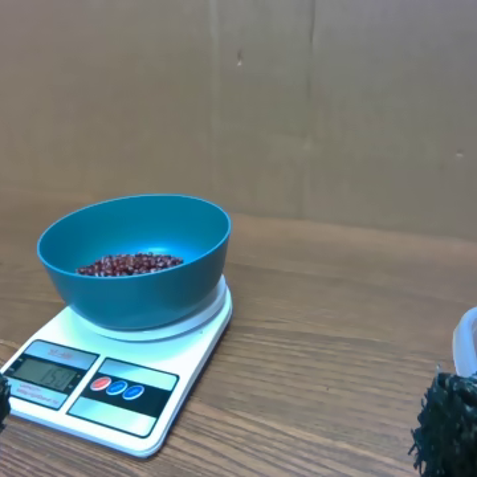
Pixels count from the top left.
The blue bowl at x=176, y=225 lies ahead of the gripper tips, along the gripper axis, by 34.4 centimeters.
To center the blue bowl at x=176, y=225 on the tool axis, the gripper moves 4.7 centimeters to the left and 10.7 centimeters down.
